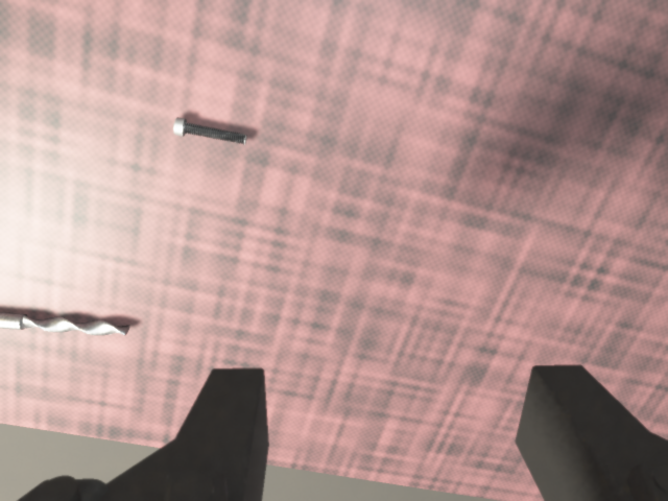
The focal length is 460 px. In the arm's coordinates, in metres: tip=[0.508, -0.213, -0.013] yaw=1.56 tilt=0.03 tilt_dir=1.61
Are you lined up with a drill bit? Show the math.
Drill bit: at (60, 325)
Spot straight below the gripper: (357, 253)
Error right in the picture ≈ -0.092 m
Error up in the picture ≈ -0.022 m
Picture right, in the arm's axes = (cos(yaw), sin(yaw)) = (cos(1.56), sin(1.56)) = (0.011, 1.000)
Picture up, in the arm's axes = (-sin(yaw), cos(yaw)) = (-1.000, 0.011)
Move = error right × picture right + error up × picture up = -0.092 × (0.011, 1.000) + (-0.022) × (-1.000, 0.011) = (0.021, -0.092) m
New position = tip + move = (0.508, -0.213) + (0.021, -0.092) = (0.529, -0.305) m
Distance to move = √(0.021² + (-0.092)²) = 0.094 m
Lined up (within 0.02 m)? 0.094 ≥ 0.02, so no
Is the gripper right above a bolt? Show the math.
Bolt: at (207, 132)
Spot straight below the gripper: (357, 253)
Error right in the picture ≈ -0.041 m
Error up in the picture ≈ 0.037 m
Picture right, in the arm's axes = (cos(yaw), sin(yaw)) = (cos(1.56), sin(1.56)) = (0.011, 1.000)
Picture up, in the arm's axes = (-sin(yaw), cos(yaw)) = (-1.000, 0.011)
Move = error right × picture right + error up × picture up = -0.041 × (0.011, 1.000) + 0.037 × (-1.000, 0.011) = (-0.037, -0.041) m
New position = tip + move = (0.508, -0.213) + (-0.037, -0.041) = (0.471, -0.254) m
Distance to move = √((-0.037)² + (-0.041)²) = 0.055 m
Lined up (within 0.02 m)? 0.055 ≥ 0.02, so no
